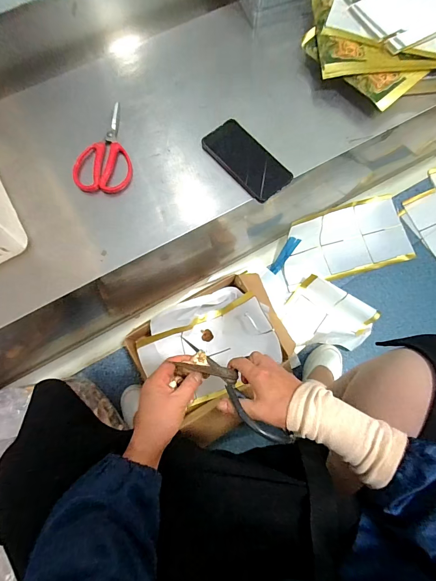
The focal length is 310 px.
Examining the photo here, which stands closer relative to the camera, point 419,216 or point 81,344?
point 81,344

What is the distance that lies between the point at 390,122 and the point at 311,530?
0.64 m

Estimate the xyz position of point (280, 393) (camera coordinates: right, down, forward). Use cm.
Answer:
(7.6, 12.7, 38.2)

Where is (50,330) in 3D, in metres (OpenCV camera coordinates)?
(-0.421, 0.101, 0.779)

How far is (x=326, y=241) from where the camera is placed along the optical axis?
89.5cm

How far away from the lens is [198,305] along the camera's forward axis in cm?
76.6

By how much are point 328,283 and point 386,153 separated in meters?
0.48

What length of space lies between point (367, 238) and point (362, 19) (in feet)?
1.68

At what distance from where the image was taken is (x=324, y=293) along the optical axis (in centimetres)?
84.4

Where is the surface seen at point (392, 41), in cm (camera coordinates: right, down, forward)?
(30.6, -43.8, 54.7)

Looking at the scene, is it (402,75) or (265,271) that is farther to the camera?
(265,271)

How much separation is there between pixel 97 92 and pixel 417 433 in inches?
29.03

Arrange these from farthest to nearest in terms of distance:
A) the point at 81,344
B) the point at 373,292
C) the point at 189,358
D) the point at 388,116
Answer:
the point at 373,292
the point at 81,344
the point at 388,116
the point at 189,358

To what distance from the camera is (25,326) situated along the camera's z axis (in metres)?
0.71

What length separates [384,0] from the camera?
57.1cm

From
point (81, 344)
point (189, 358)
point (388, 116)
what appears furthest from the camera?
point (81, 344)

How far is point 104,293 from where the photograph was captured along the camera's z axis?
74.1 cm

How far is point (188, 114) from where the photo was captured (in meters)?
0.57

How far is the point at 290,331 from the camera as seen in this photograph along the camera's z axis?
2.845 ft

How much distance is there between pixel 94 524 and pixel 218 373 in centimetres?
20.8

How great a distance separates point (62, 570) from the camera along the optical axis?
0.28 m

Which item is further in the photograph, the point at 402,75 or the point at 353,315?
the point at 353,315
